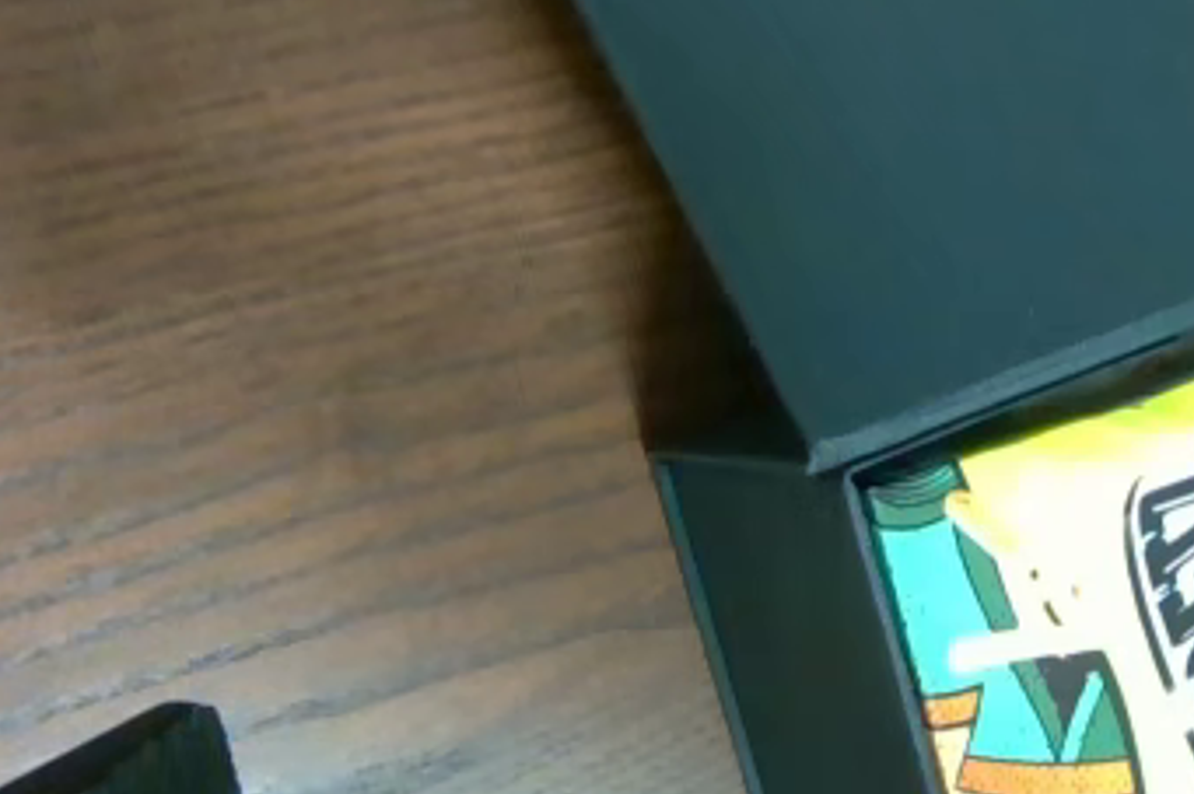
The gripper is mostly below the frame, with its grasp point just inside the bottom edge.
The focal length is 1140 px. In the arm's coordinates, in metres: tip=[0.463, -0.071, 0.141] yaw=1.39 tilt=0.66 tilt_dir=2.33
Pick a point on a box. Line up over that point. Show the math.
Box: at (1062, 103)
Where the gripper would land: (440, 570)
Offset right in the image ~ 0.103 m
Offset up in the image ~ 0.091 m
Image right, in the arm's axes = (cos(yaw), sin(yaw)) = (cos(1.39), sin(1.39)) = (0.180, 0.984)
Image up, in the arm's axes = (-sin(yaw), cos(yaw)) = (-0.984, 0.180)
Move = offset right * image right + offset up * image up = 0.103 * (0.180, 0.984) + 0.091 * (-0.984, 0.180) = (-0.071, 0.118) m
New position = tip + move = (0.463, -0.071) + (-0.071, 0.118) = (0.392, 0.047) m
Length of the move = sqrt((-0.071)**2 + 0.118**2) = 0.138 m
Already lined up (within 0.02 m)? 0.138 >= 0.02, so no
